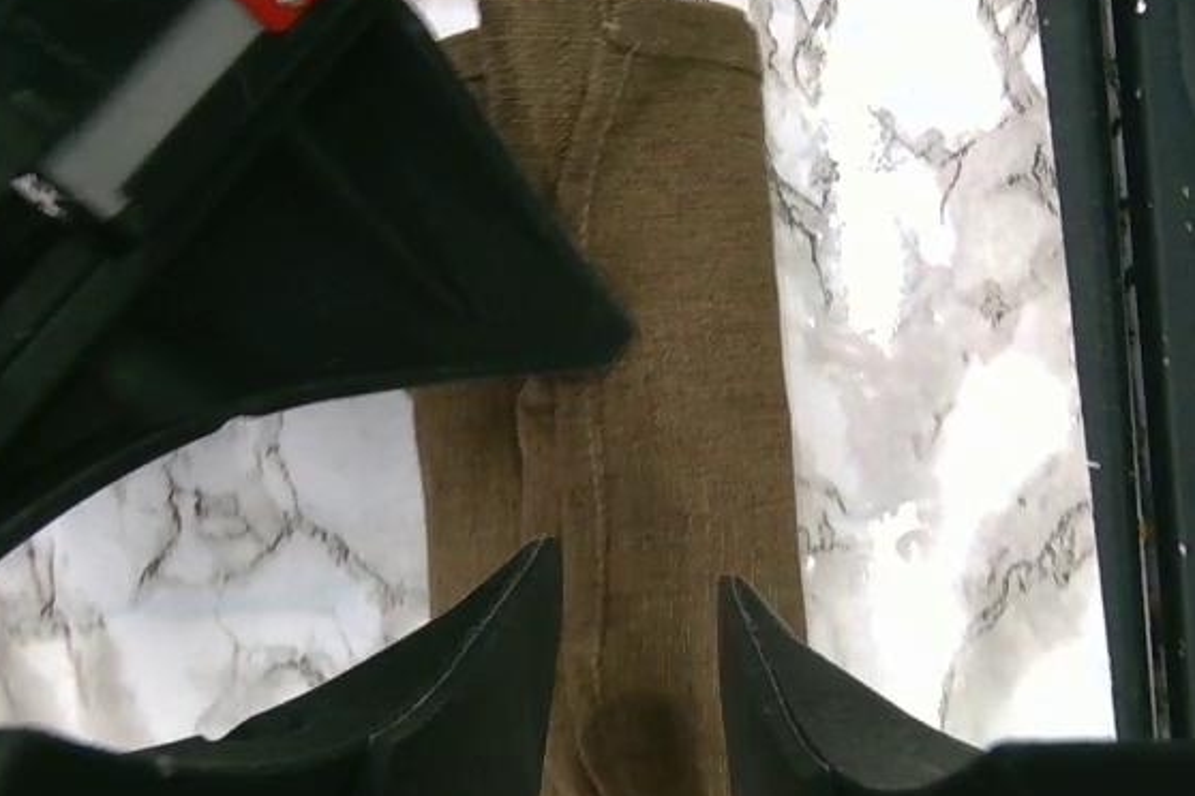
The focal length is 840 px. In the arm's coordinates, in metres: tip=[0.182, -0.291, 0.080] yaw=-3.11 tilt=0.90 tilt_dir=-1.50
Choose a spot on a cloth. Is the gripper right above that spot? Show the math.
Cloth: at (622, 95)
Spot straight below the gripper: (647, 577)
Gap right in the image ≈ -0.004 m
Gap up in the image ≈ 0.105 m
Image right, in the arm's axes = (cos(yaw), sin(yaw)) = (cos(-3.11), sin(-3.11)) = (-1.000, -0.032)
Image up, in the arm's axes = (-sin(yaw), cos(yaw)) = (0.032, -1.000)
Move = gap right · image right + gap up · image up = -0.004 · (-1.000, -0.032) + 0.105 · (0.032, -1.000) = (0.007, -0.105) m
Goal = tip + move = (0.182, -0.291) + (0.007, -0.105) = (0.189, -0.396) m
Distance to move = √(0.007² + (-0.105)²) = 0.105 m
Lined up (within 0.02 m)? 0.105 ≥ 0.02, so no
